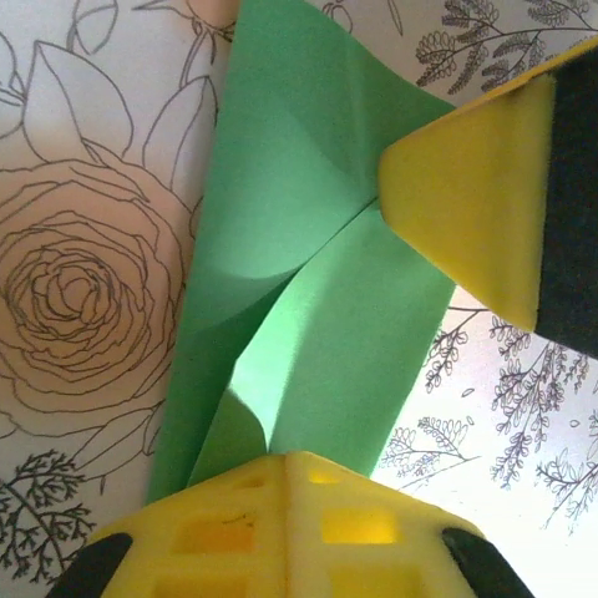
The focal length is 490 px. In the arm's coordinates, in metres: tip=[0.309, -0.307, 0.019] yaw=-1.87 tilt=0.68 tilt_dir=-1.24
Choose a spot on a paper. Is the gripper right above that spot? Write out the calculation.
Paper: at (300, 278)
Spot straight below the gripper: (279, 472)
Error right in the picture: about 0.002 m
Error up in the picture: about 0.039 m
Picture right, in the arm's axes = (cos(yaw), sin(yaw)) = (cos(-1.87), sin(-1.87)) = (-0.295, -0.956)
Picture up, in the arm's axes = (-sin(yaw), cos(yaw)) = (0.956, -0.295)
Move = error right * picture right + error up * picture up = 0.002 * (-0.295, -0.956) + 0.039 * (0.956, -0.295) = (0.037, -0.013) m
Goal = tip + move = (0.309, -0.307) + (0.037, -0.013) = (0.346, -0.320) m
Distance to move = sqrt(0.037^2 + (-0.013)^2) = 0.039 m
Lined up (within 0.02 m)? 0.039 >= 0.02, so no
